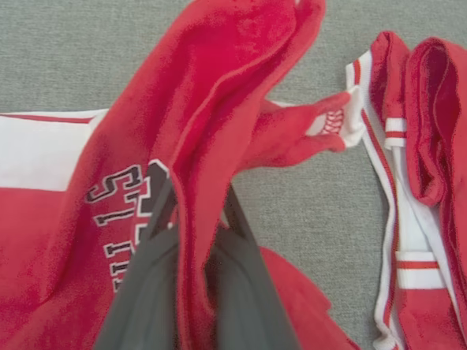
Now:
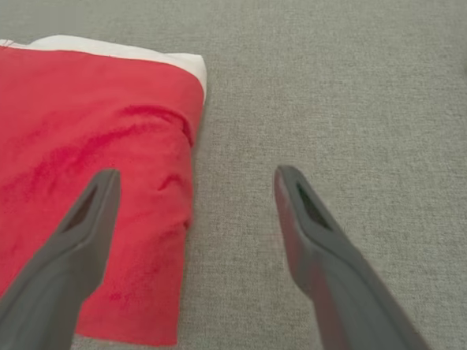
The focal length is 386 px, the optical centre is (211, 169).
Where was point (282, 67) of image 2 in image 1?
[114, 68]
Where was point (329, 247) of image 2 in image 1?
on the gripper
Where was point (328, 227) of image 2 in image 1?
on the gripper
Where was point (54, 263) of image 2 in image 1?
on the gripper
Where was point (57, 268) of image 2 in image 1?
on the gripper
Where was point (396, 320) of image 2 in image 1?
on the gripper
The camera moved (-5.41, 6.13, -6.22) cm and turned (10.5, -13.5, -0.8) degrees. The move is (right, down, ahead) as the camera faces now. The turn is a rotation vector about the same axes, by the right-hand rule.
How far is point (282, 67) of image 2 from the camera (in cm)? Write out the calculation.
In image 1: (114, 68)
Lens distortion: small
With the camera's turn undone = (114, 68) rotated by (-10.5, 13.5, 0.8) degrees = (209, 142)
Disparity in y = 142 - 67 = 75 px
Pixels from centre = 142 - 169 = -27 px
Depth = (focal length * move down - pixels from centre * move ahead) / disparity = (386 * 6.13 - (-27) * (-6.22)) / 75 = (2366.18 - 167.94) / 75 = 2198.24 / 75 = 29.3 cm
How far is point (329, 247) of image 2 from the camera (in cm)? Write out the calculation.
In image 1: it moves with the camera, so can't triangulate
Estimated depth ~ 8.2 cm
